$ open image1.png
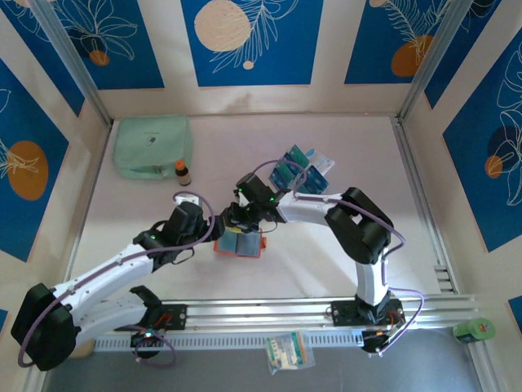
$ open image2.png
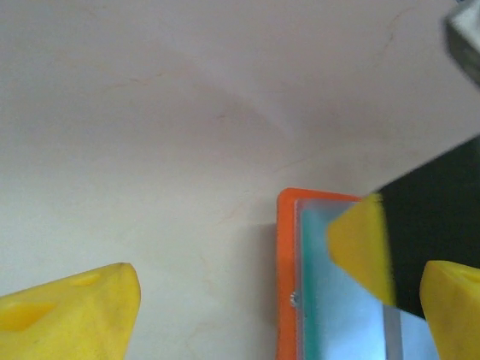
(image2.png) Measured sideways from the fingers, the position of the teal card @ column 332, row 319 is 24 millimeters to the right.
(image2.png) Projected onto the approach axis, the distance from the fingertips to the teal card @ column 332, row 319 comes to 31 millimeters.
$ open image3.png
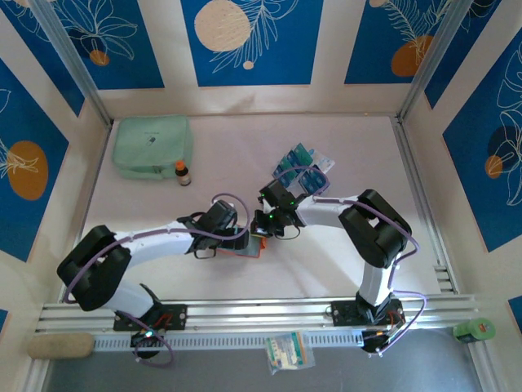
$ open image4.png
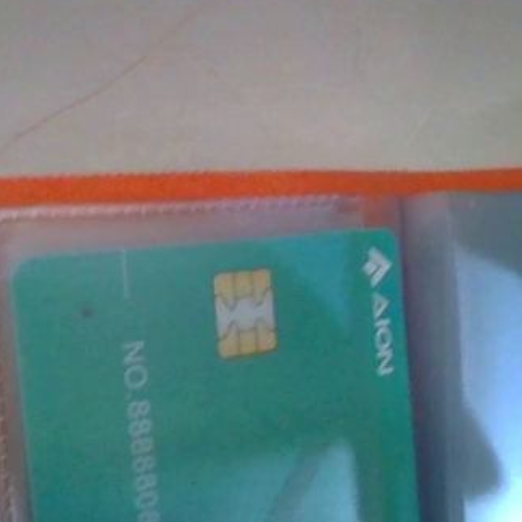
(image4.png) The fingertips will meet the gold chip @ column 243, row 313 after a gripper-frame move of 6 millimeters to the left, 30 millimeters up and 3 millimeters forward.
